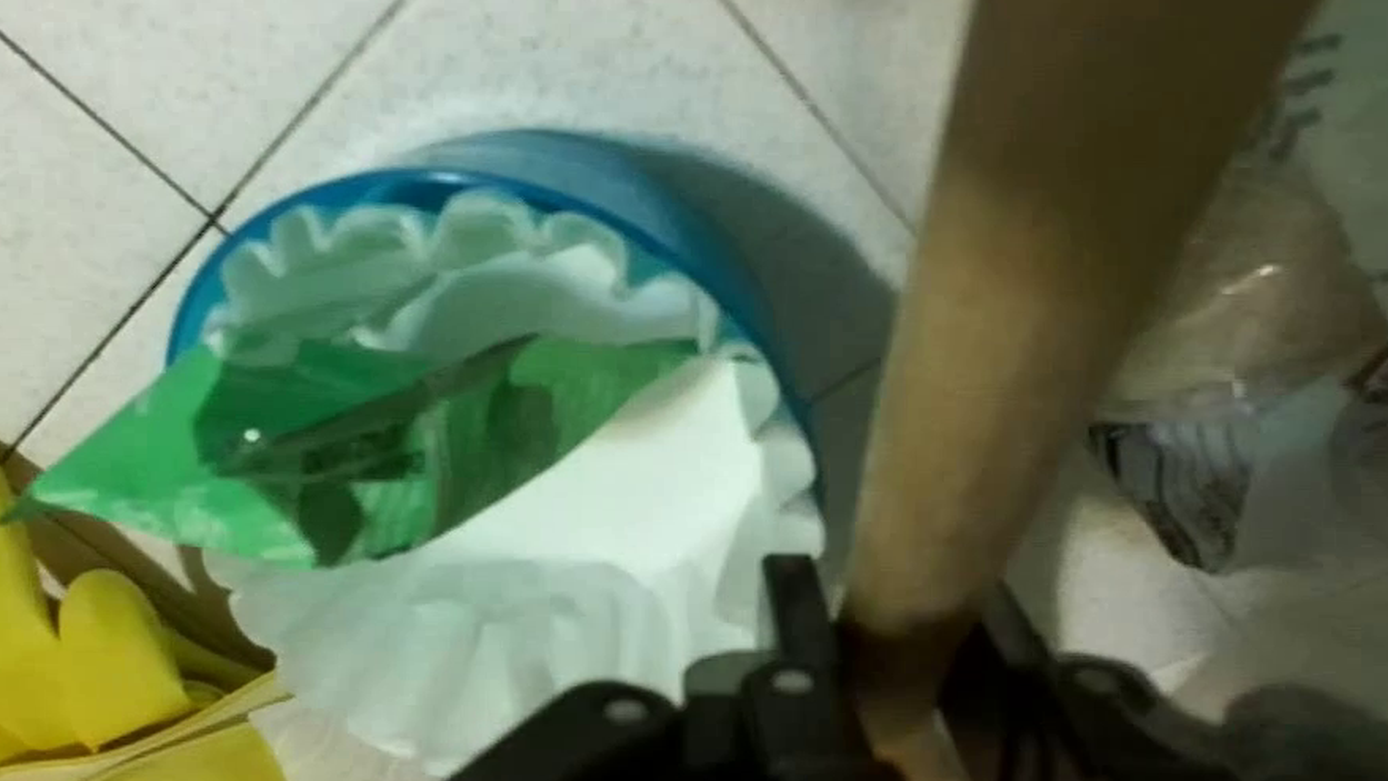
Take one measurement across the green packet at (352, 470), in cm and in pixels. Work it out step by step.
Real size ≈ 3.1 cm
Edges: (350, 561), (355, 344)
Size in pixels = √((355 − 350)² + (561 − 344)²) = 217 px
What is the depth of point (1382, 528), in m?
0.182
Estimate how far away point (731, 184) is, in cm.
21.6
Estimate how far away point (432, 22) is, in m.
0.205
